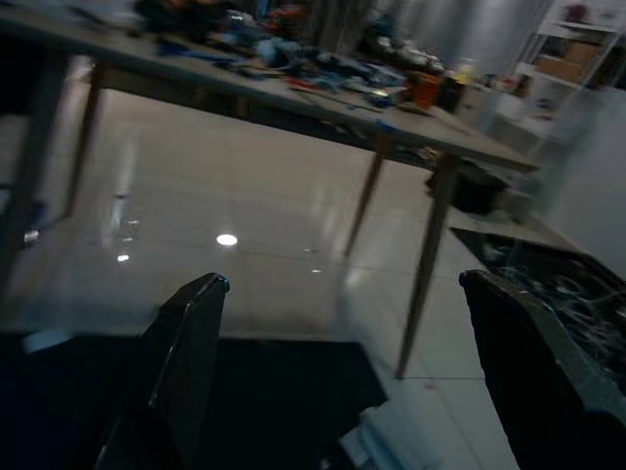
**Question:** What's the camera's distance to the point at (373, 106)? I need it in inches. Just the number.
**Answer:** 38.1

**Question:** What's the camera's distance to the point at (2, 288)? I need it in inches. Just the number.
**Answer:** 35.5

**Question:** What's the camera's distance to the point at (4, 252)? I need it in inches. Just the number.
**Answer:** 34.1

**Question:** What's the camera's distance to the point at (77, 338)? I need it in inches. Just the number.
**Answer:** 40.4

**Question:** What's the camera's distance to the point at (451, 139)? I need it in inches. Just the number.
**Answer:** 36.0

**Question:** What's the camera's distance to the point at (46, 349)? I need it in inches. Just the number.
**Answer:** 38.2

